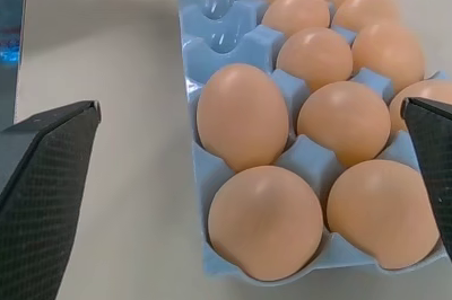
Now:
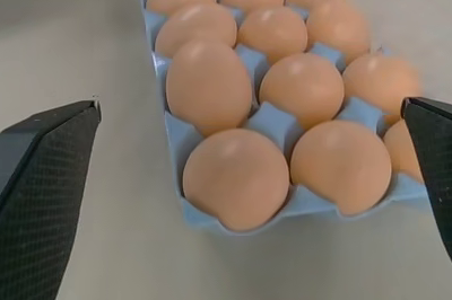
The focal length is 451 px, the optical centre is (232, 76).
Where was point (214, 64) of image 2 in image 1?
[247, 93]
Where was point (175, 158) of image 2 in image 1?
[201, 195]
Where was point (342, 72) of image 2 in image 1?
[390, 103]
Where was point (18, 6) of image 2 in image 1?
[64, 25]
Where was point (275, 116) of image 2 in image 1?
[311, 151]
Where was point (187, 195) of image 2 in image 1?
[211, 238]
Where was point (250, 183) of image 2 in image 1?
[277, 229]
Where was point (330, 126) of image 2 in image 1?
[371, 165]
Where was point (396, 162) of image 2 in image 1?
hidden
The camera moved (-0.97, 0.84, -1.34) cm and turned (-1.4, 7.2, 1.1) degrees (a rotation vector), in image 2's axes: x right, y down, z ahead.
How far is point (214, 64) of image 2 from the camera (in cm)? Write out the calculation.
Same point in image 1: (247, 93)
Lens distortion: small
Corrected for the turn = (247, 93) rotated by (1.4, -7.2, -1.1) degrees = (190, 82)
Disparity in x = 190 - 214 = -24 px
Pixels from centre = 190 - 232 = -42 px
Depth = (focal length * move right - pixels from centre * move ahead) / disparity = (451 * (-0.97) - (-42) * (-1.34)) / (-24) = (-437.47 - 56.28) / (-24) = -493.75 / (-24) = 20.6 cm
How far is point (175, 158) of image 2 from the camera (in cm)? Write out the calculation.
Same point in image 1: (201, 195)
Lens distortion: small
Corrected for the turn = (201, 195) rotated by (1.4, -7.2, -1.1) degrees = (146, 186)
Disparity in x = 146 - 175 = -29 px
Pixels from centre = 146 - 232 = -86 px
Depth = (focal length * move right - pixels from centre * move ahead) / disparity = (451 * (-0.97) - (-86) * (-1.34)) / (-29) = (-437.47 - 115.24) / (-29) = -552.71 / (-29) = 19.1 cm
